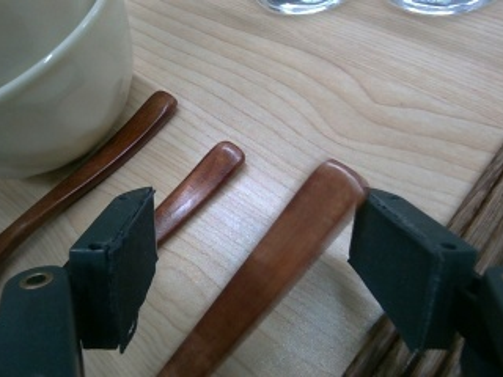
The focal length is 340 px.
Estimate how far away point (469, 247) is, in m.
0.066
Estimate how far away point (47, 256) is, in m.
0.146
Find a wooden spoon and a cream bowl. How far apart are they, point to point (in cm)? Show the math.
Wooden spoon: pixel (285, 250), depth ≈ 12.2 cm
Cream bowl: pixel (19, 132), depth ≈ 11.8 cm
Difference across the image ≈ 10.2 cm
Depth difference = 12.2 − 11.8 = 0.4 cm
Total distance = √(difference across the image² + depth difference²) = √(10.2² + 0.4²) = 10.2 cm
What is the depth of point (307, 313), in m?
0.117
